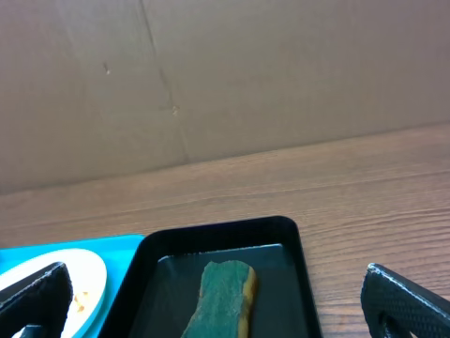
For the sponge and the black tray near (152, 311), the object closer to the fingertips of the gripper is the sponge.
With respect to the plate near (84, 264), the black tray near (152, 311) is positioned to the right in the frame.
